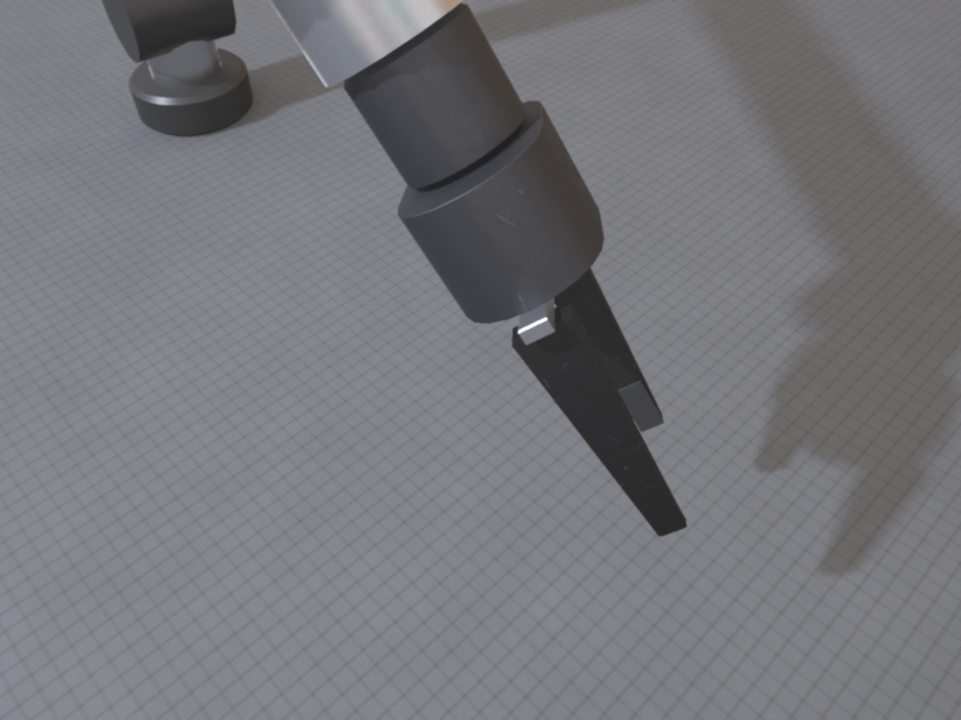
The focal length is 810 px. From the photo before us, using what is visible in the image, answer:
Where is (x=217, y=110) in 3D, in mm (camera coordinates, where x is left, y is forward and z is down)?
(217, 665, -206)

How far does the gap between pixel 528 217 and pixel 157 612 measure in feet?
0.91

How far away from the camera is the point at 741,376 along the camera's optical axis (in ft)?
1.61

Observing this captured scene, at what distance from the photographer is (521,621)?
0.39m

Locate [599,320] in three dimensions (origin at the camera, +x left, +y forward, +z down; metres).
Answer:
(-0.051, 0.346, -0.017)

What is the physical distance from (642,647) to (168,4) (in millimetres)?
557

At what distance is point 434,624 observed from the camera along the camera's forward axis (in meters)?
0.38

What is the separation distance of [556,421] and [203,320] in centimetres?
24.0

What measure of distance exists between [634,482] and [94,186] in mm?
520

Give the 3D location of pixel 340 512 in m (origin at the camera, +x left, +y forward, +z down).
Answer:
(0.074, 0.427, 0.081)

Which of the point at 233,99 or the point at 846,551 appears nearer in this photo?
the point at 846,551

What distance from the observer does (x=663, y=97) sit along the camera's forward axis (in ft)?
2.35

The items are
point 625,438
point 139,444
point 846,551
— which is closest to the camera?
point 625,438

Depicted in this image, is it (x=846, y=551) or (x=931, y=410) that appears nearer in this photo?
(x=846, y=551)

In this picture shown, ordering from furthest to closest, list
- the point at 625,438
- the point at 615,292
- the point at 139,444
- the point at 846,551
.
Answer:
the point at 615,292 > the point at 139,444 > the point at 846,551 > the point at 625,438

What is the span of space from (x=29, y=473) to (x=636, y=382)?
33.4cm

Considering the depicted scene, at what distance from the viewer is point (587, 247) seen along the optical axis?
26.3 cm

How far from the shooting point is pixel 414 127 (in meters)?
0.25

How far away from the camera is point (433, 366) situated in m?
0.50

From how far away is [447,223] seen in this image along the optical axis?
0.819ft

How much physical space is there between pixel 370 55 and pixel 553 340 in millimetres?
103

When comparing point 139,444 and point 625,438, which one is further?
point 139,444

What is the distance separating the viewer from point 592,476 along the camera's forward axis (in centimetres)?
44.1
